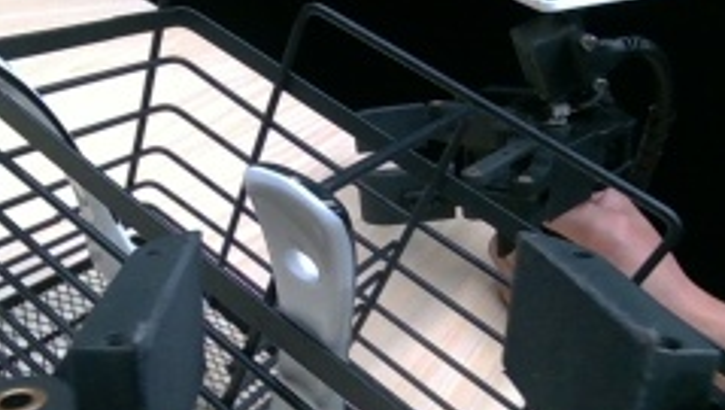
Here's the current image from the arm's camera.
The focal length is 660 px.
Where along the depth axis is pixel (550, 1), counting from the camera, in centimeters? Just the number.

28.6

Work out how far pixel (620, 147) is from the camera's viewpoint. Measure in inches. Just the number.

11.7

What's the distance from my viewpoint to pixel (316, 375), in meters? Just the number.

0.113

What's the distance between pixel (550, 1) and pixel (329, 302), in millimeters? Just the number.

221

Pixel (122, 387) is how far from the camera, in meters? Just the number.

0.062

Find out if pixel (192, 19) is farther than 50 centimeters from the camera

no

